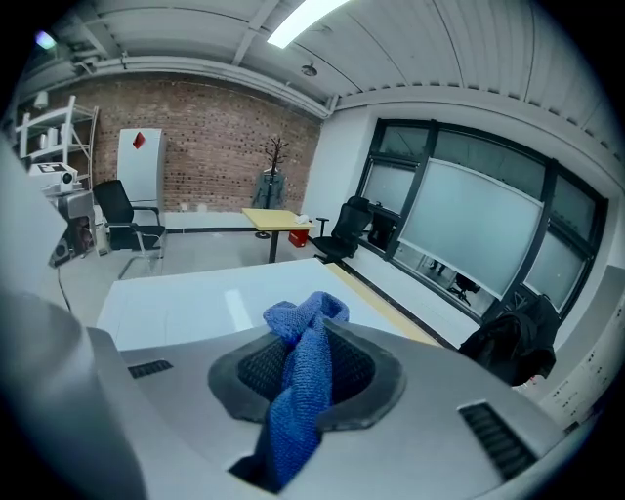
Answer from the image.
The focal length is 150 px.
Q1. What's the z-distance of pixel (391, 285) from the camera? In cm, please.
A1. Approx. 209.2 centimetres

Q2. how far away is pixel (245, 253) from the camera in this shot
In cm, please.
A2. Approx. 215.4 centimetres

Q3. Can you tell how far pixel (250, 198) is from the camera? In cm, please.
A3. Approx. 258.8 centimetres

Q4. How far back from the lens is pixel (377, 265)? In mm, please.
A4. Approx. 2258 millimetres

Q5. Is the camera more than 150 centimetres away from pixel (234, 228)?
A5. Yes

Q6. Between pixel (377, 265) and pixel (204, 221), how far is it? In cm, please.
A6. Approx. 305.7 centimetres

